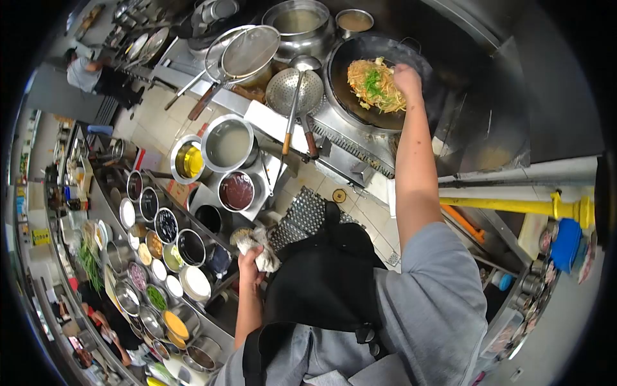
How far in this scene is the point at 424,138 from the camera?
1.215ft

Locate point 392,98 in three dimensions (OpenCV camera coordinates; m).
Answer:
(0.328, -0.403, 0.651)

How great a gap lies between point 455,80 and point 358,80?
50.8cm

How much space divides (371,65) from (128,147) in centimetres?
189.6

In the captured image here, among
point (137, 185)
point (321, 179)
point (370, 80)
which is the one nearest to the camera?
point (370, 80)

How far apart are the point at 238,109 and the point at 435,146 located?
0.831 meters

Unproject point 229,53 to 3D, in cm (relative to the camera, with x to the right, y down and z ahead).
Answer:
(-30.9, -57.0, 56.3)

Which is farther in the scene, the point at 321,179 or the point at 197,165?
the point at 321,179

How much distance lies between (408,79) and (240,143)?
82.6 cm

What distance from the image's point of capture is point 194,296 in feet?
2.196

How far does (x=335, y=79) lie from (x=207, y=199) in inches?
43.52

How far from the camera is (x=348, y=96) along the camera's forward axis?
66.4cm

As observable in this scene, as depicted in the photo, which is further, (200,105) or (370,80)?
(370,80)

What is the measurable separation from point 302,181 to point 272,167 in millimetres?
520

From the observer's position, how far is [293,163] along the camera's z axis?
4.851ft

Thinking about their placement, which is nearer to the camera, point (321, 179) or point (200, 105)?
point (200, 105)

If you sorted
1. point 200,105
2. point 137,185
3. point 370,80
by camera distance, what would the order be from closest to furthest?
point 200,105
point 370,80
point 137,185

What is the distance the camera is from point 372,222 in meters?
1.436

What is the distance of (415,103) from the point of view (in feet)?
1.215

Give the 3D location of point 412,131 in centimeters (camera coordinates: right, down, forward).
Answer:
(23.1, -15.4, 37.9)

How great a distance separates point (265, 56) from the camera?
21.19 inches

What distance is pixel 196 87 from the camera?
0.777 meters

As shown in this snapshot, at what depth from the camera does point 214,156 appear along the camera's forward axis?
91.8 cm
